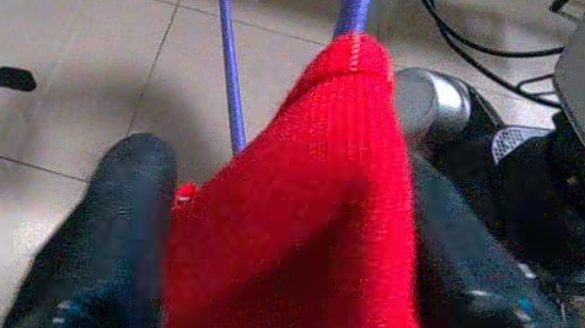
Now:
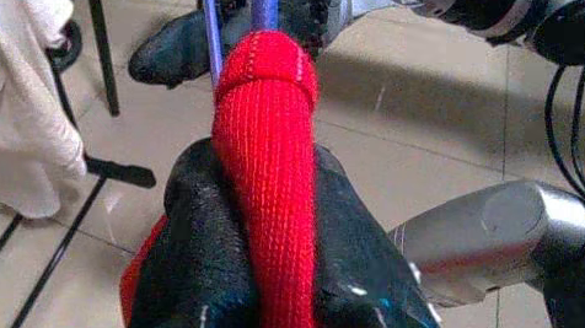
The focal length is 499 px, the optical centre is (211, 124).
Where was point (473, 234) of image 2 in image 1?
hidden
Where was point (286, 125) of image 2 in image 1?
moved
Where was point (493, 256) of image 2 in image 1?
hidden
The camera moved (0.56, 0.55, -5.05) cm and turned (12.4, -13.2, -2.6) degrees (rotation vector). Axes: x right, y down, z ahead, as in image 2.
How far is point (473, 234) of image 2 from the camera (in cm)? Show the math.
Same point in image 1: hidden, so can't triangulate
Depth by eye ≈ 43.2 cm
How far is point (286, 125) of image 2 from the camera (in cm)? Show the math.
Same point in image 1: it moved, so can't triangulate
Depth by eye ≈ 6.7 cm
